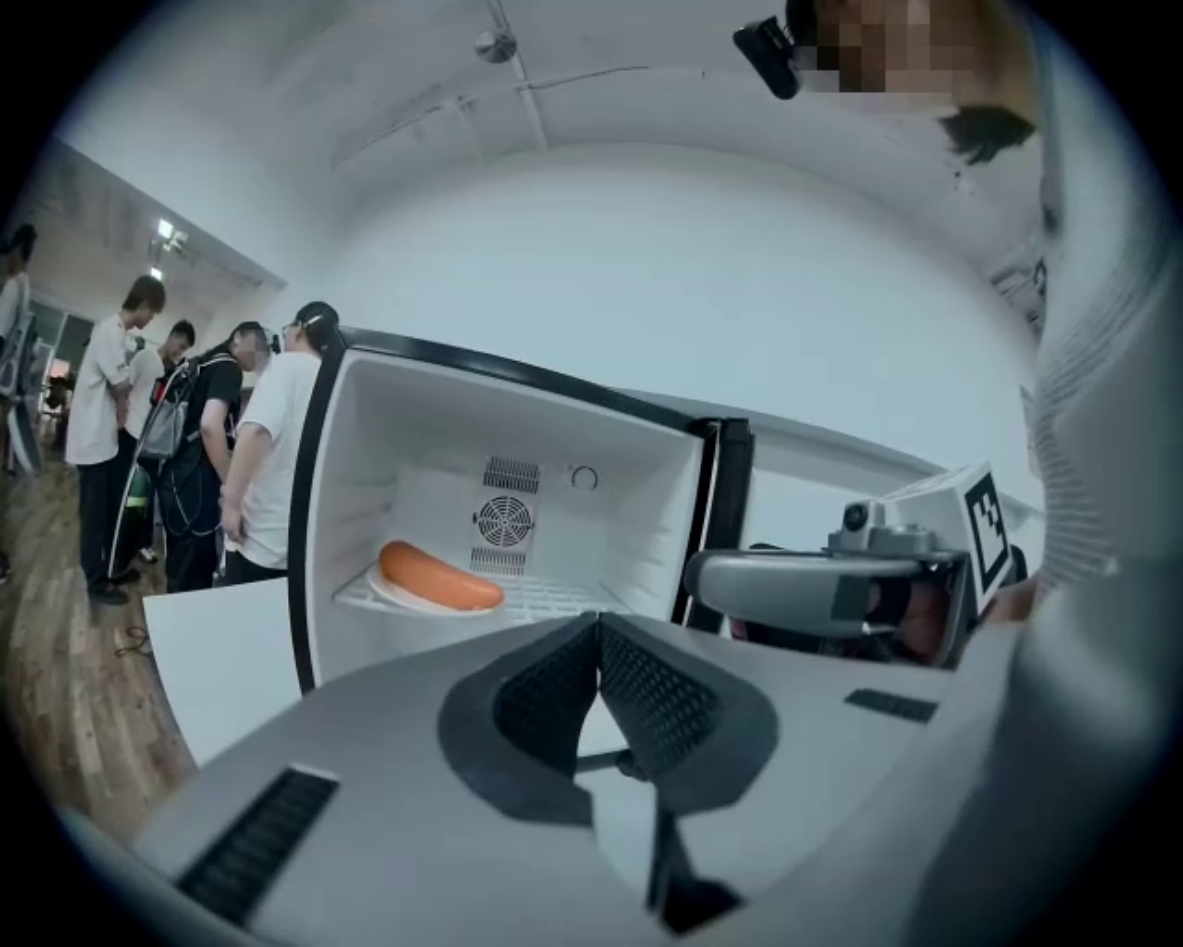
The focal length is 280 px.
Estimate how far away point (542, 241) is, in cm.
108.0
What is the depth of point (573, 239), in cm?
104.8
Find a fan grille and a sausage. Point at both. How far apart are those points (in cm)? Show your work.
Fan grille: pixel (503, 520), depth ~ 43.9 cm
Sausage: pixel (403, 563), depth ~ 27.8 cm
Gap across the image ~ 7.7 cm
Depth gap = 43.9 - 27.8 = 16.1 cm
Total distance = sqrt(gap across the image**2 + depth gap**2) = sqrt(7.7**2 + 16.1**2) = 17.8 cm
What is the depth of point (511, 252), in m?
1.10
